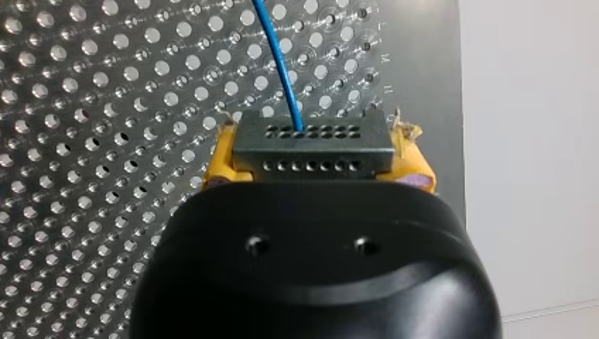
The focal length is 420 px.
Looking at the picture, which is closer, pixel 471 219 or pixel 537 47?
pixel 537 47

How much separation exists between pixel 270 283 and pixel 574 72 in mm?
313

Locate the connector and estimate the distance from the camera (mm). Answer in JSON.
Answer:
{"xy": [315, 144], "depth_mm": 128}

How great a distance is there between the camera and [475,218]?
0.330 meters

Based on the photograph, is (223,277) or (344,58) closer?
(223,277)

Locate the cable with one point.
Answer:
[276, 57]

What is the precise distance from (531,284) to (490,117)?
157mm

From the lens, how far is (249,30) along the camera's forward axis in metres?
0.267

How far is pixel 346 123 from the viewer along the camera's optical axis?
0.449 ft

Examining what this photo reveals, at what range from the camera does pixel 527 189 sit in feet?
1.065

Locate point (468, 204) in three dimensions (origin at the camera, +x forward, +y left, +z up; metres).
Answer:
(0.325, -0.130, -0.023)

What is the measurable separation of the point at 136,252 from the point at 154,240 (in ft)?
0.056

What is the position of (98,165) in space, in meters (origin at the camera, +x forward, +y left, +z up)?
(0.294, 0.139, 0.006)

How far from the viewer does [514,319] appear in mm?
372

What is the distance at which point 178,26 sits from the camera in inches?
10.40

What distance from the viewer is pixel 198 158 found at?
0.296m

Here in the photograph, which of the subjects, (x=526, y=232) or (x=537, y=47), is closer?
(x=537, y=47)

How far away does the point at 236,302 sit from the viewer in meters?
0.065
